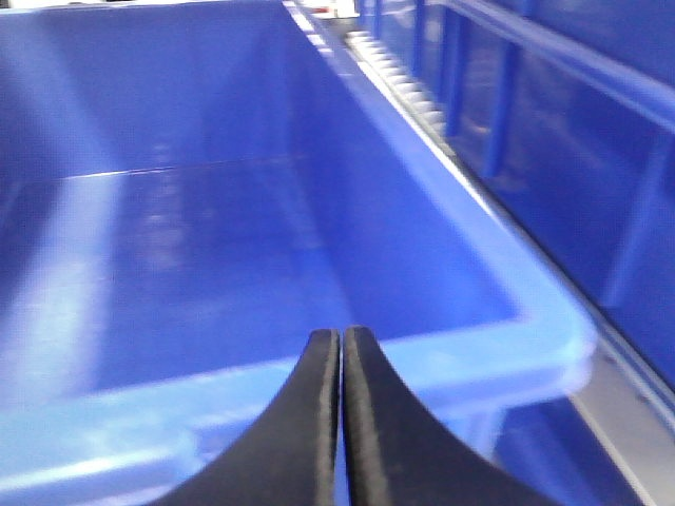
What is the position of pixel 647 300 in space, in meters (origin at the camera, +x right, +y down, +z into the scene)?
(0.201, 0.041, 0.345)

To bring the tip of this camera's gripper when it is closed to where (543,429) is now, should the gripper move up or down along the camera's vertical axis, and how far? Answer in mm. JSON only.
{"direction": "down", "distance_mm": 84}

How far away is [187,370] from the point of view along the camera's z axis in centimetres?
34.4

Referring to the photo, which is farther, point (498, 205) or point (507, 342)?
point (498, 205)

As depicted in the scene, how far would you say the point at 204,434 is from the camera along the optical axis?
126 millimetres

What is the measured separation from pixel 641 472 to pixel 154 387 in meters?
0.26

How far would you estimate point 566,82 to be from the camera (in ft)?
1.27

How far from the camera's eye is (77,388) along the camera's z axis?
0.33 metres

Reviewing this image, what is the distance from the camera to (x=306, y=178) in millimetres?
505

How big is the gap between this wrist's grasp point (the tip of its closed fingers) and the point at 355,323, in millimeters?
253

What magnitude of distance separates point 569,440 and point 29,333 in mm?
363

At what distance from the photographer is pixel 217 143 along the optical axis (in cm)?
56.9

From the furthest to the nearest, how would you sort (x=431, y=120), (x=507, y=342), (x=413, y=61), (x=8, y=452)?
(x=413, y=61)
(x=431, y=120)
(x=507, y=342)
(x=8, y=452)

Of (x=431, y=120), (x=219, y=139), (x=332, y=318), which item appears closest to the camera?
(x=332, y=318)

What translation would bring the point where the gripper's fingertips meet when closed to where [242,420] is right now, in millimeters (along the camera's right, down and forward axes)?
(-23, 14, 6)

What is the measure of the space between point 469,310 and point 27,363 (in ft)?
1.00

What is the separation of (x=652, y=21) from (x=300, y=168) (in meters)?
0.32

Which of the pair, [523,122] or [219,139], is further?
[219,139]

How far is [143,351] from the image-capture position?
35.8 centimetres

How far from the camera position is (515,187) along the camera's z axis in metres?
0.49

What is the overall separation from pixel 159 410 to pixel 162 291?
0.30m

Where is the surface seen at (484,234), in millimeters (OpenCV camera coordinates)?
(53, -1, 190)

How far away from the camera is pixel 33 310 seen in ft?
1.29

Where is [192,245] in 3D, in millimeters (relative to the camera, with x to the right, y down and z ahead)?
(-128, 6, 457)

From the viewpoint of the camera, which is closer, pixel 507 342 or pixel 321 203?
pixel 507 342

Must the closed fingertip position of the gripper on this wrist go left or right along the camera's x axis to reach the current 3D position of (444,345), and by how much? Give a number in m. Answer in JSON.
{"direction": "right", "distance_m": 0.030}

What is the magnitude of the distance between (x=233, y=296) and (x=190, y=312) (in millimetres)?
34
